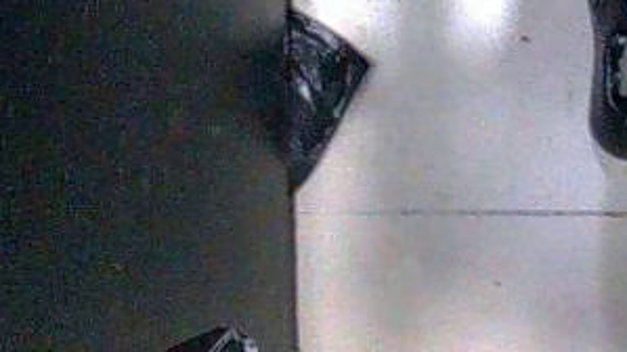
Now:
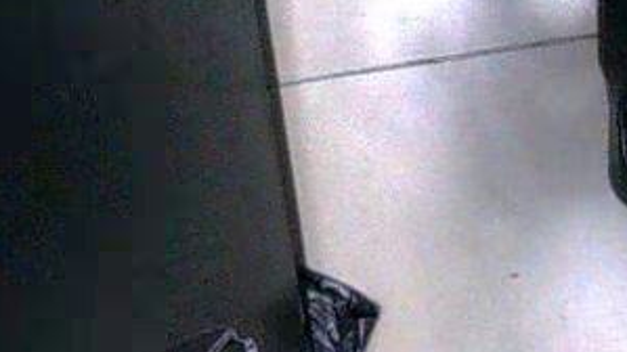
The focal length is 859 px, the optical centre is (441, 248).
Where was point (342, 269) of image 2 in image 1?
[333, 12]
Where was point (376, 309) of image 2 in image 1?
[365, 64]
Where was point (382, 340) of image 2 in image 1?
[367, 103]
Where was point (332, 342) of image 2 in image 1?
[312, 93]
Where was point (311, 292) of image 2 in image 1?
[295, 32]
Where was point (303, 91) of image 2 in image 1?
out of view
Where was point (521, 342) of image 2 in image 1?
[516, 118]
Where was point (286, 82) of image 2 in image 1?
out of view
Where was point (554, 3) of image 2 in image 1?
out of view
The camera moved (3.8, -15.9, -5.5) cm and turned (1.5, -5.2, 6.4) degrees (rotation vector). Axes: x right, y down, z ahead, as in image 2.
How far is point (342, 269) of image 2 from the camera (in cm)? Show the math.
Match in image 1: (333, 12)
Lens distortion: small
With the camera's turn undone = (333, 12) rotated by (-1.5, 5.2, -6.4) degrees = (388, 47)
Disparity in y = 47 − 269 = -222 px
Pixels from centre = 47 − 248 = -201 px
Depth = (focal length × move down − pixels from centre × move ahead) / disparity = (859 × (-15.9) − (-201) × (-5.5)) / (-222) = (-13658.1 − 1105.5) / (-222) = -14763.6 / (-222) = 66.5 cm
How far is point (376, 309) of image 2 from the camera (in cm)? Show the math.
Match in image 1: (365, 64)
Lens distortion: small
With the camera's turn undone = (365, 64) rotated by (-1.5, 5.2, -6.4) degrees = (425, 93)
Disparity in y = 93 − 309 = -216 px
Pixels from centre = 93 − 248 = -155 px
Depth = (focal length × move down − pixels from centre × move ahead) / disparity = (859 × (-15.9) − (-155) × (-5.5)) / (-216) = (-13658.1 − 852.5) / (-216) = -14510.6 / (-216) = 67.2 cm
